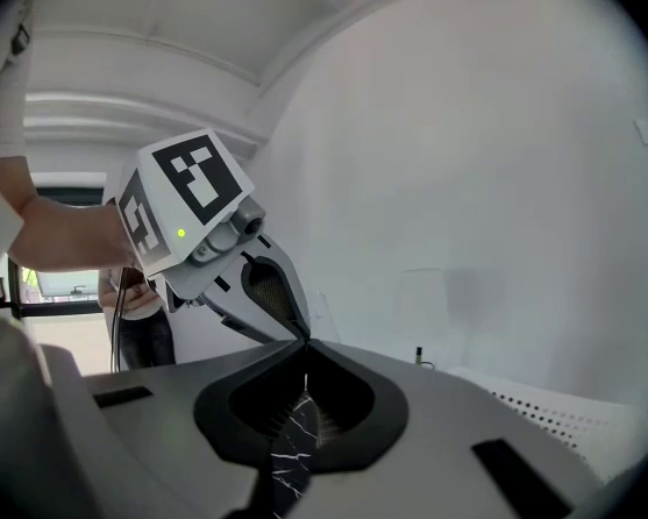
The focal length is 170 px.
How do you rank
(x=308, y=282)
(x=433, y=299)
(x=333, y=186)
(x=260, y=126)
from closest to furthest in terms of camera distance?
(x=433, y=299) < (x=333, y=186) < (x=308, y=282) < (x=260, y=126)

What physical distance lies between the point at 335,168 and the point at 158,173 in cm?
79.9

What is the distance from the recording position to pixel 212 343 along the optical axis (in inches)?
41.64

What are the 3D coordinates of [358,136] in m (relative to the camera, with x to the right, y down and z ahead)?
(0.158, -0.528, 0.663)

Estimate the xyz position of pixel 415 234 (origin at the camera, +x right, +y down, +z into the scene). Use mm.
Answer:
(312, -83, 562)

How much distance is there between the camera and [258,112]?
47.37 inches

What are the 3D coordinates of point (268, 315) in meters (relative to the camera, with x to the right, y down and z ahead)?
(-0.044, 0.046, 0.133)

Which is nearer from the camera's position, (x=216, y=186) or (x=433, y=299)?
(x=216, y=186)

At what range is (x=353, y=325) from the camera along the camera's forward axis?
0.737 metres

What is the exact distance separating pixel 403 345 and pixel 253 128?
5.052 feet

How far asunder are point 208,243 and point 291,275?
0.090 meters

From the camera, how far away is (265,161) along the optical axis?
3.694 ft

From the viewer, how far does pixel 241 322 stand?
0.118 meters

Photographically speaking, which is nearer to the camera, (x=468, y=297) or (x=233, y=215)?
(x=233, y=215)

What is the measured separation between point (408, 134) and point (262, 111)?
132.3 centimetres

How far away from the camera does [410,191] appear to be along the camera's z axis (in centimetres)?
56.1

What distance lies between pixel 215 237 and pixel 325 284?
0.737m

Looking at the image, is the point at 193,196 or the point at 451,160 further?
the point at 451,160

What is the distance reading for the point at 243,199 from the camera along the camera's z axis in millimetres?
127

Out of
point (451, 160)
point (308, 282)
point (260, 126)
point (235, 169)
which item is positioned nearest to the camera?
point (235, 169)

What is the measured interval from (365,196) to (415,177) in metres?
0.202

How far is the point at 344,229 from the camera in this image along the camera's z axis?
29.34 inches

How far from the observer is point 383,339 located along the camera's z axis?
2.120 ft
